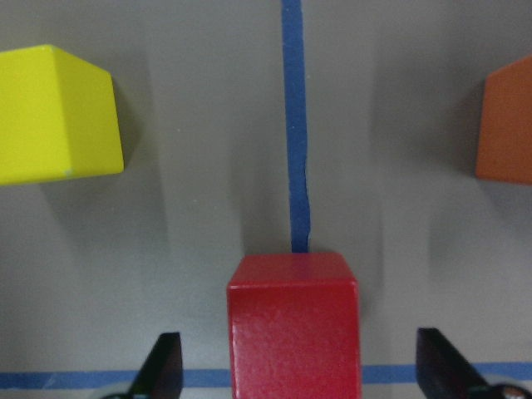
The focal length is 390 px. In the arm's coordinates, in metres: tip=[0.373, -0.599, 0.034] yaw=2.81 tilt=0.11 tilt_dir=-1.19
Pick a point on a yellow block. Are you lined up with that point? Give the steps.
Yellow block: pixel (60, 135)
Where the gripper would land: (296, 338)
Gap right in the picture: about -0.087 m
Gap up in the picture: about 0.084 m
Picture right, in the arm's axes = (cos(yaw), sin(yaw)) = (cos(2.81), sin(2.81)) = (-0.946, 0.326)
Picture up, in the arm's axes = (-sin(yaw), cos(yaw)) = (-0.326, -0.946)
Move = gap right * picture right + gap up * picture up = -0.087 * (-0.946, 0.326) + 0.084 * (-0.326, -0.946) = (0.055, -0.108) m
Target = tip + move = (0.373, -0.599) + (0.055, -0.108) = (0.428, -0.707) m
Length of the move = sqrt(0.055^2 + (-0.108)^2) = 0.121 m
Lined up (within 0.02 m)? 0.121 >= 0.02, so no
